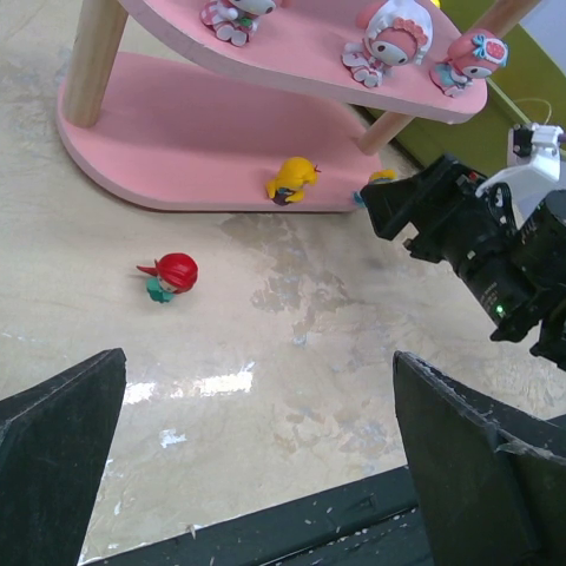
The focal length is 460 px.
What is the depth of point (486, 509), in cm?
8.4
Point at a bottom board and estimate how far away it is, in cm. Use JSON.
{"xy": [186, 138], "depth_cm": 45.6}
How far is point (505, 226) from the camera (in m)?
0.413
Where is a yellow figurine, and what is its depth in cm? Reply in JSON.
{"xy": [296, 173], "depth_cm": 44.5}
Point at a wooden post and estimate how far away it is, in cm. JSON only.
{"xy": [90, 87], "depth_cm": 36.1}
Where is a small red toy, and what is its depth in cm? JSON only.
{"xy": [173, 274], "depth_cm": 36.7}
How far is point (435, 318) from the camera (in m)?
0.586
